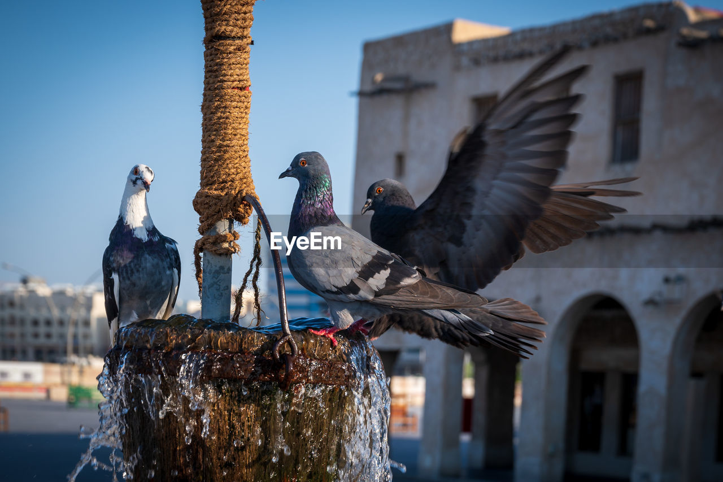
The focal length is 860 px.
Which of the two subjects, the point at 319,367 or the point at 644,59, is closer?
the point at 319,367

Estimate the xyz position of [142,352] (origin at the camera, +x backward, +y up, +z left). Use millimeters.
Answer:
(-3357, -434, 850)

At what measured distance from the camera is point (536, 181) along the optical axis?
12.3 feet

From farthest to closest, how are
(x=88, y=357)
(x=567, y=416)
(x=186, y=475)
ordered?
(x=88, y=357) > (x=567, y=416) > (x=186, y=475)

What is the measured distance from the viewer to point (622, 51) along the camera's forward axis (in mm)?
15281

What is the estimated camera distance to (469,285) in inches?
168

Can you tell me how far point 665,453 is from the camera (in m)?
14.0

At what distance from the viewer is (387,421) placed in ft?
12.9

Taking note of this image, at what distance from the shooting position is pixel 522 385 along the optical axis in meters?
16.0

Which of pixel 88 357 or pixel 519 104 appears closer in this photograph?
pixel 519 104

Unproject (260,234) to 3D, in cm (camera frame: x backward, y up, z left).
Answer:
(-389, 3, 45)

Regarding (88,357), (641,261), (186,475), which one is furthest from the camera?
(88,357)

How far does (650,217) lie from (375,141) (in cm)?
651

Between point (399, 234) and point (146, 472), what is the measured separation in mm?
1754

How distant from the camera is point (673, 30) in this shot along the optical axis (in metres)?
14.6

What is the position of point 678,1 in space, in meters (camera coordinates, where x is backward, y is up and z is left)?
(-14.52, 4.02, -5.33)

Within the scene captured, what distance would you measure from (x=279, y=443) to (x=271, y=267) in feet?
3.54

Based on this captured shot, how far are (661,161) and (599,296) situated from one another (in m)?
2.68

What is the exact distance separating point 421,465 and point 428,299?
1423cm

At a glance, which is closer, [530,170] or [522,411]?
[530,170]

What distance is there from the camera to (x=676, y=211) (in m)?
14.5

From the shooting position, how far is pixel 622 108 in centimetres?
1565

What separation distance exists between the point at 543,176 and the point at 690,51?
11.9 m
